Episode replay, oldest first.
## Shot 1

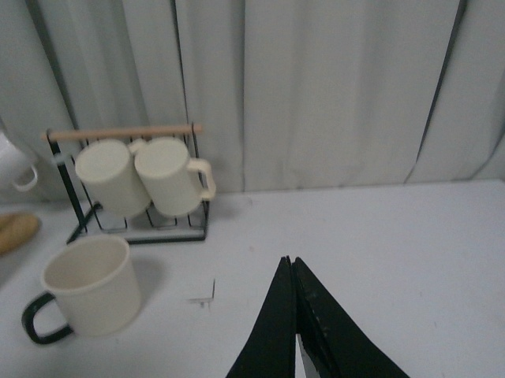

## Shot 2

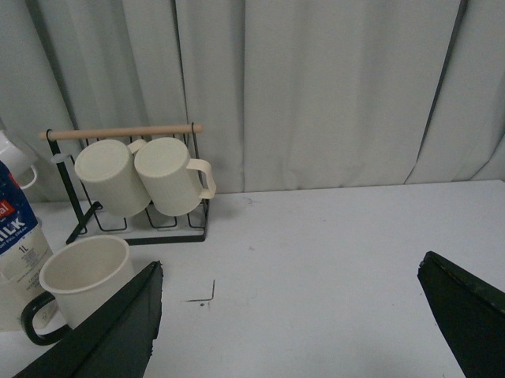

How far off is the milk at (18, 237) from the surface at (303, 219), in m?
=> 0.412
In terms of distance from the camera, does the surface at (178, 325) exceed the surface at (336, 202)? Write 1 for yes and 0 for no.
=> 0
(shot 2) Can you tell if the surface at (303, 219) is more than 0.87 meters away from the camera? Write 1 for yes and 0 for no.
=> 0
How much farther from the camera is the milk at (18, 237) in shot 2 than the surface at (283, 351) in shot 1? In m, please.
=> 0.272
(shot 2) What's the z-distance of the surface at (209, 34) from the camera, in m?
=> 0.464
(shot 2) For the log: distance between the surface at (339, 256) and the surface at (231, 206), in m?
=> 0.226
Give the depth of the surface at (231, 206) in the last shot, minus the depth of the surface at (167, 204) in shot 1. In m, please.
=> 0.146
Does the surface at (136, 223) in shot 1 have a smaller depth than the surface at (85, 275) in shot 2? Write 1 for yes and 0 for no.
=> 0
